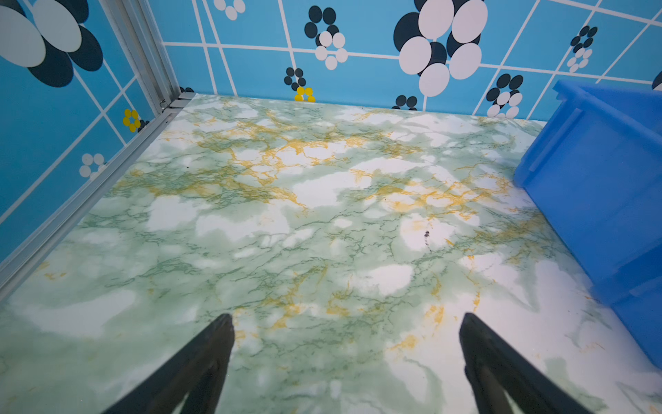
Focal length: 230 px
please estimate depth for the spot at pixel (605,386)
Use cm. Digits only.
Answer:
16.2
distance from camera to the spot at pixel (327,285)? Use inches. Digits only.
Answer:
7.5
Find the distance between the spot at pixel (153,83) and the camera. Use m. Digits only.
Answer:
0.371
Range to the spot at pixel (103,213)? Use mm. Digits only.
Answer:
213
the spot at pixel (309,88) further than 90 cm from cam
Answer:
nope
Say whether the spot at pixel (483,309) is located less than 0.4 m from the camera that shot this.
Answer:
yep
